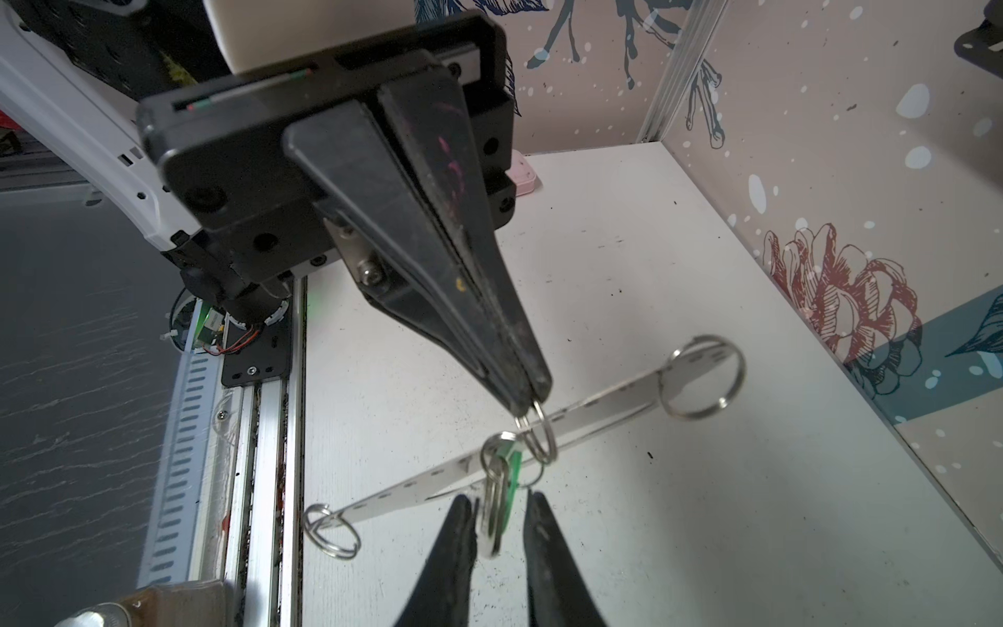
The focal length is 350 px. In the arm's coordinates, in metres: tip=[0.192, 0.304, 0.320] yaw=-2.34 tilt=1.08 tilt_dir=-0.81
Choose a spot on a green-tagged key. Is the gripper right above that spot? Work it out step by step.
Green-tagged key: at (502, 489)
Going straight down, the gripper lands at: (496, 509)
Error right in the image ≈ 0.001 m
Error up in the image ≈ 0.004 m
Image right, in the arm's axes = (cos(yaw), sin(yaw)) = (cos(-2.34), sin(-2.34)) = (-0.696, -0.718)
Image up, in the arm's axes = (-sin(yaw), cos(yaw)) = (0.718, -0.696)
Move = error right × image right + error up × image up = 0.001 × (-0.696, -0.718) + 0.004 × (0.718, -0.696) = (0.002, -0.004) m
Target = tip + move = (0.192, 0.304) + (0.002, -0.004) = (0.194, 0.300) m
Distance to move = √(0.002² + (-0.004)²) = 0.004 m
Lined up (within 0.02 m)? 0.004 < 0.02, so yes
